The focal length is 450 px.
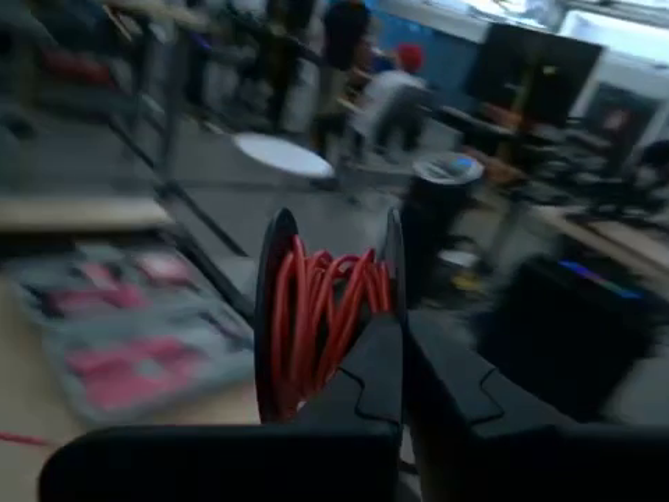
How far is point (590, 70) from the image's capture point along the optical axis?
2075 mm

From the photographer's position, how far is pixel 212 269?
2.140 feet

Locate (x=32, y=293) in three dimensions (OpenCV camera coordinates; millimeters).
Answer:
(-323, 46, 500)

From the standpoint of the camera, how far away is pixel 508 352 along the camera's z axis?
6.439 feet

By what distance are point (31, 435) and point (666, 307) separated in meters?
2.307

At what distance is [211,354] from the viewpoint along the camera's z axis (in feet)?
1.666

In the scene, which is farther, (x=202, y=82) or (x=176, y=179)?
(x=202, y=82)

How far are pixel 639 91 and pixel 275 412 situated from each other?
4.914m

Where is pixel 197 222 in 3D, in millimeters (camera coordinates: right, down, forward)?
(-766, -160, 2586)

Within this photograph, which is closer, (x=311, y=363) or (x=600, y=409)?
(x=311, y=363)

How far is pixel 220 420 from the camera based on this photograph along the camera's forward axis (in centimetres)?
45.7

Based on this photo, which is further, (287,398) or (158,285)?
(158,285)

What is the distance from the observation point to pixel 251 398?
49.5cm

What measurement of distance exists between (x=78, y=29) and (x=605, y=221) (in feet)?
10.510

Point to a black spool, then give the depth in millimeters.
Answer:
[282, 314], 121 millimeters

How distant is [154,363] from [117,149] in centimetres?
300.1

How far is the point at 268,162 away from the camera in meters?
1.777

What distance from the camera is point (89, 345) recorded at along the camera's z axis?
0.461m
